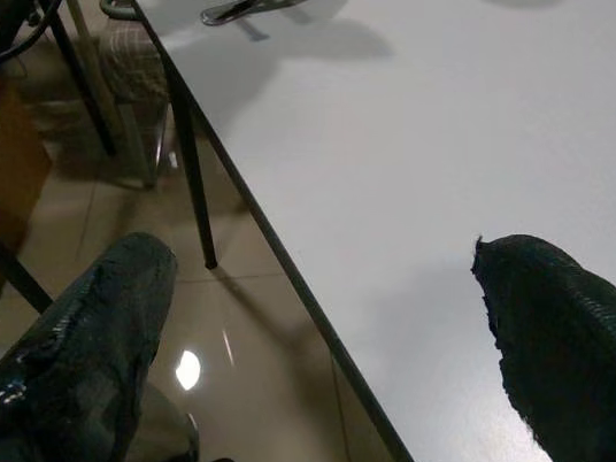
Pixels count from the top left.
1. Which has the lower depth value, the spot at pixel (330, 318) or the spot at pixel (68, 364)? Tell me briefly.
That would be the spot at pixel (68, 364).
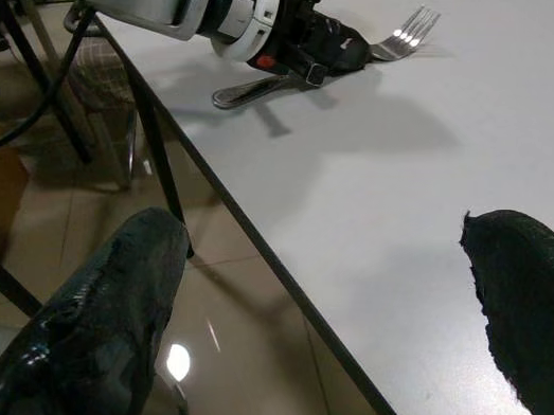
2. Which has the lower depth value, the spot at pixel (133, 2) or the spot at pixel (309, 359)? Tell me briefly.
That would be the spot at pixel (133, 2).
